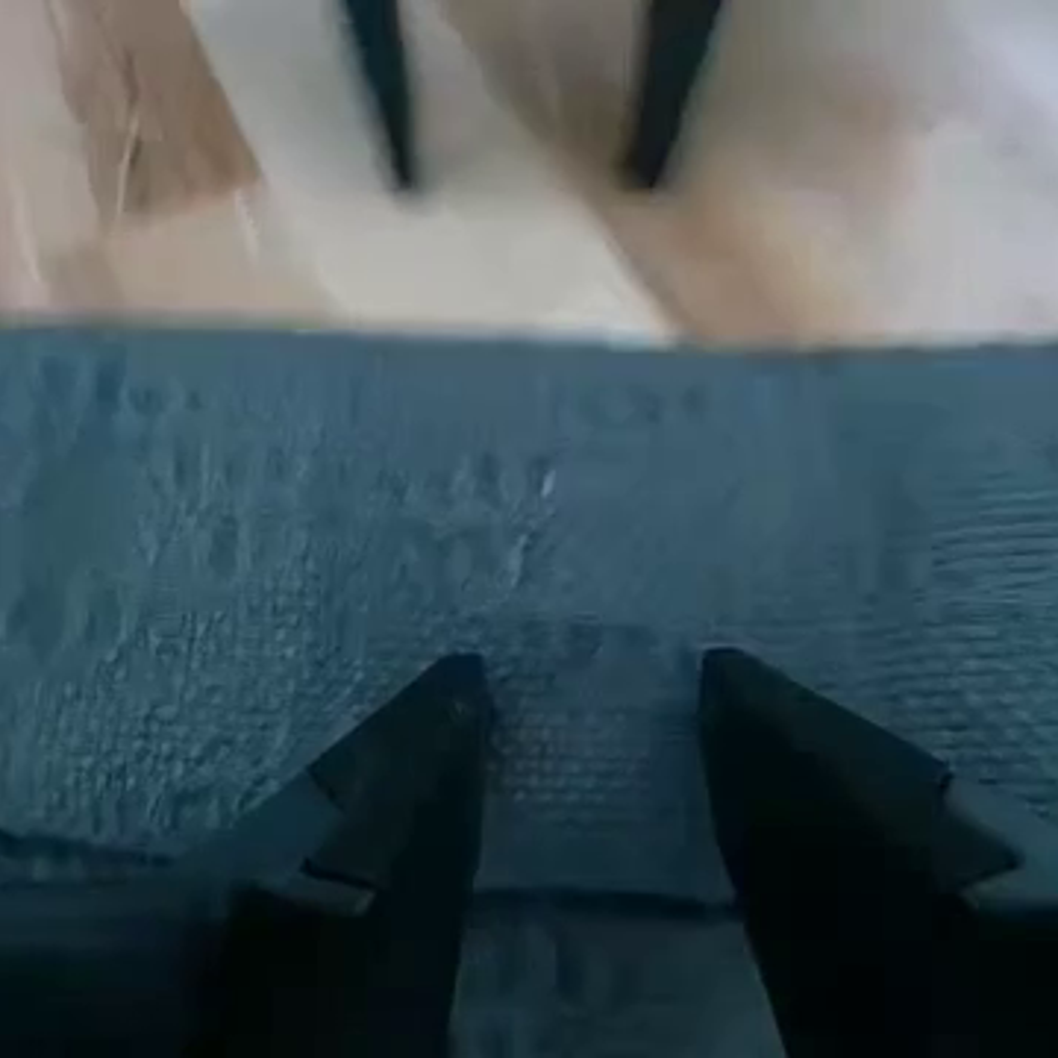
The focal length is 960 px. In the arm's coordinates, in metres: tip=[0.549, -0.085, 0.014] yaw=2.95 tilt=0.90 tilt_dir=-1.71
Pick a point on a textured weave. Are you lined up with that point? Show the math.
Textured weave: at (10, 577)
Going straight down, the gripper lands at: (604, 703)
Offset right in the image ~ -0.072 m
Offset up in the image ~ 0.017 m
Image right, in the arm's axes = (cos(yaw), sin(yaw)) = (cos(2.95), sin(2.95)) = (-0.982, 0.190)
Image up, in the arm's axes = (-sin(yaw), cos(yaw)) = (-0.190, -0.982)
Move = offset right * image right + offset up * image up = -0.072 * (-0.982, 0.190) + 0.017 * (-0.190, -0.982) = (0.067, -0.030) m
Target = tip + move = (0.549, -0.085) + (0.067, -0.030) = (0.616, -0.115) m
Distance to move = sqrt(0.067**2 + (-0.030)**2) = 0.073 m
Lined up (within 0.02 m)? 0.073 >= 0.02, so no
